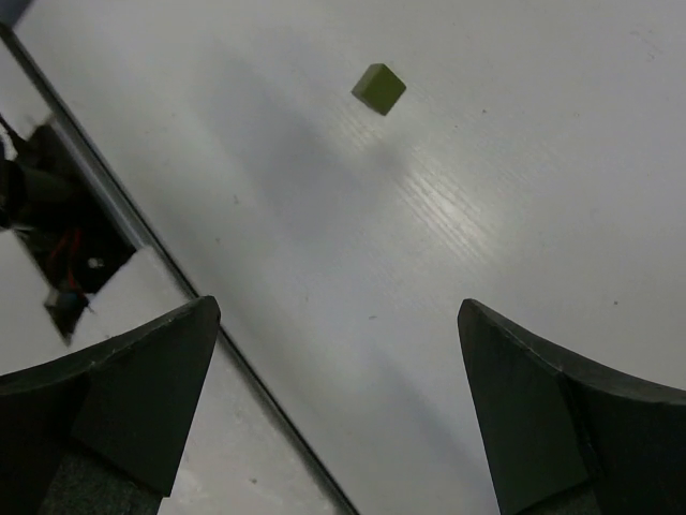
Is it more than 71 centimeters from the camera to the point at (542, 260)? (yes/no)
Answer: No
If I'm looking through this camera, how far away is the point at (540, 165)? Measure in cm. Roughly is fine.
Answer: 30 centimeters
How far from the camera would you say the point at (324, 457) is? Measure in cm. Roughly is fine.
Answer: 33 centimeters
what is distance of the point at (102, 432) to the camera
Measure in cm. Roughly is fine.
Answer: 8 centimeters
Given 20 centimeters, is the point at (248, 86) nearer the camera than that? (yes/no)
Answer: No
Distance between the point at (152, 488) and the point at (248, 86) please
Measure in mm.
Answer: 359 millimeters
